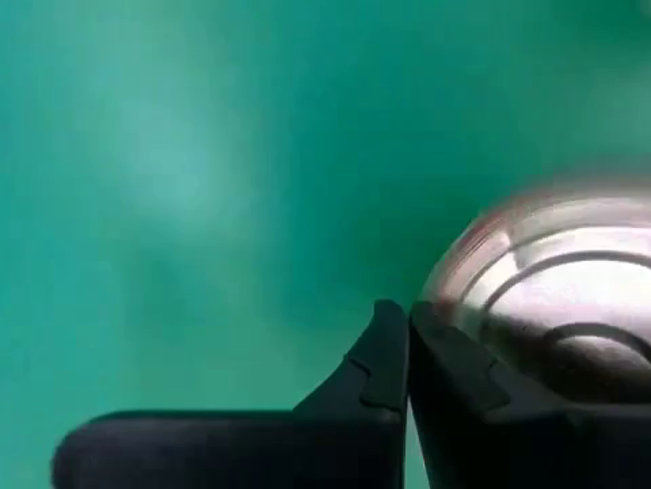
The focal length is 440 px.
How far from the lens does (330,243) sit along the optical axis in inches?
4.99

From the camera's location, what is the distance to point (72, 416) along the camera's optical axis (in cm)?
13.5

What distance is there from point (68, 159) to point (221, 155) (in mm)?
39

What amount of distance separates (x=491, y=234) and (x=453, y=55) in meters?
0.050

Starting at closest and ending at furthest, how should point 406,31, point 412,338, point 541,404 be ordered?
point 541,404 < point 412,338 < point 406,31

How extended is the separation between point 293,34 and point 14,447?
0.143 m

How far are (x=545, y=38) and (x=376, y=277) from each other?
0.082m

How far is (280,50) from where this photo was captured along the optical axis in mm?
115

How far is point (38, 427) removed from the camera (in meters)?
0.135

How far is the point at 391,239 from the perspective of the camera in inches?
5.00

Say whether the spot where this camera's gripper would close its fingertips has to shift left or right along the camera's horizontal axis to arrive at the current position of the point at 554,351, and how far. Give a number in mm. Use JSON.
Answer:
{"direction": "right", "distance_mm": 37}

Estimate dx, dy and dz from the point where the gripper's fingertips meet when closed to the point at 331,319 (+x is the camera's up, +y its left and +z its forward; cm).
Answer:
(-0.2, 1.7, 2.4)

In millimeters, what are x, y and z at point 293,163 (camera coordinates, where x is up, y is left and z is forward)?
(22, 8, 122)

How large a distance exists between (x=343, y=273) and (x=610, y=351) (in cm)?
7.2

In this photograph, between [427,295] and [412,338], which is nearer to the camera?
[412,338]

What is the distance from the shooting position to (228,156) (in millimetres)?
121

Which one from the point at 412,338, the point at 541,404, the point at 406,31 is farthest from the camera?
the point at 406,31

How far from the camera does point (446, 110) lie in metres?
0.120

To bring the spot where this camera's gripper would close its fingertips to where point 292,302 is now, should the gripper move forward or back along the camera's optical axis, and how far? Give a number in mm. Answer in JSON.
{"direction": "forward", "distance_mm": 22}

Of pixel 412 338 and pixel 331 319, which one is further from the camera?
pixel 331 319

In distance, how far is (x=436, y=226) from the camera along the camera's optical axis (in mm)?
127

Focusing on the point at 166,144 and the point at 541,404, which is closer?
the point at 541,404

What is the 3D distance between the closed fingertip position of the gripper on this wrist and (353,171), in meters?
0.044

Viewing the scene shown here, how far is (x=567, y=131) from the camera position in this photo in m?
0.122

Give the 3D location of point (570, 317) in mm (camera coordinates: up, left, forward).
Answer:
(-18, -60, 103)

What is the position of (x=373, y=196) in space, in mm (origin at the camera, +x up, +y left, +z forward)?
(14, -14, 124)

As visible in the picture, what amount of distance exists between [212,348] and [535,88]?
11.9 cm
